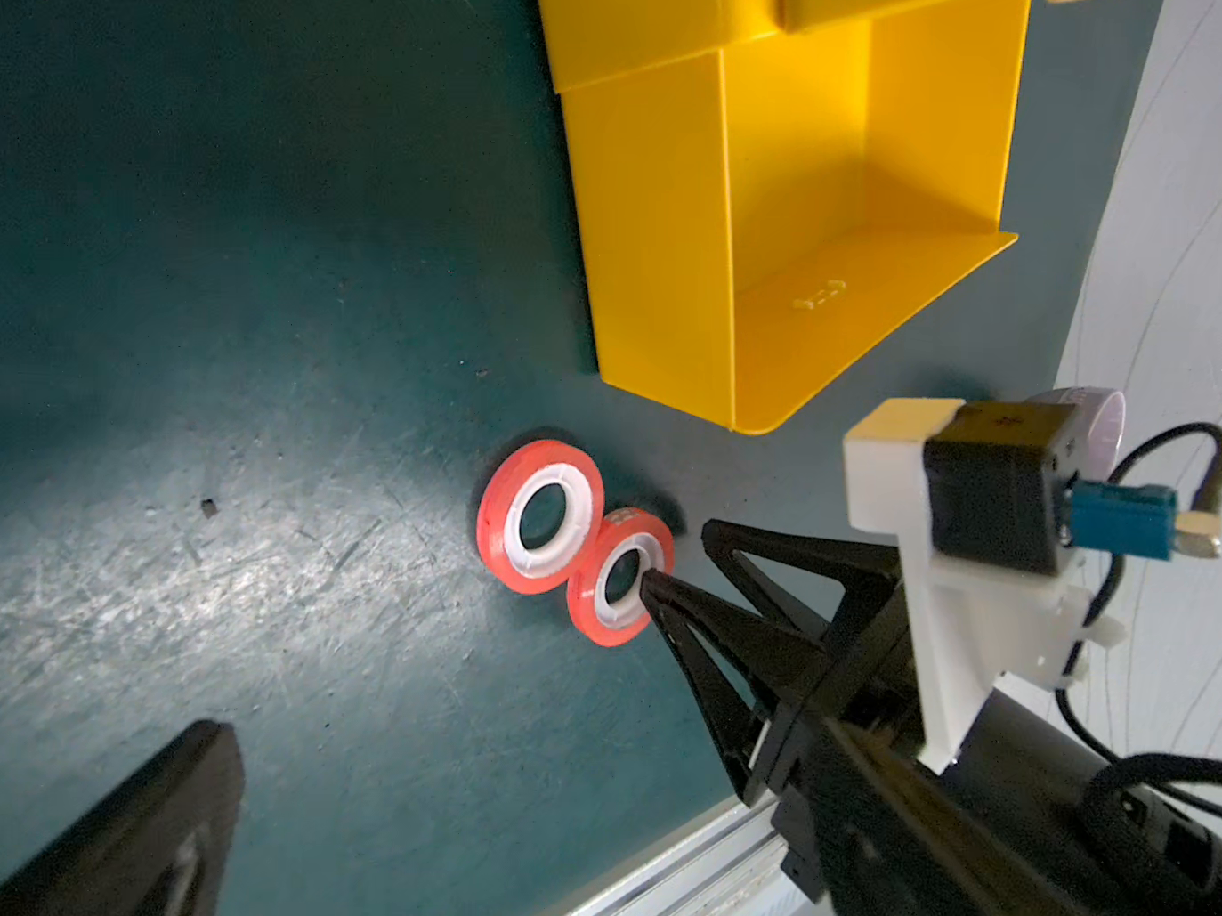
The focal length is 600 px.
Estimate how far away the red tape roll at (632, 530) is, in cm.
22.4
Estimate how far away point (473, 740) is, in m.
0.217
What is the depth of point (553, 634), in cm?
22.9
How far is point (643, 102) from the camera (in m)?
0.154
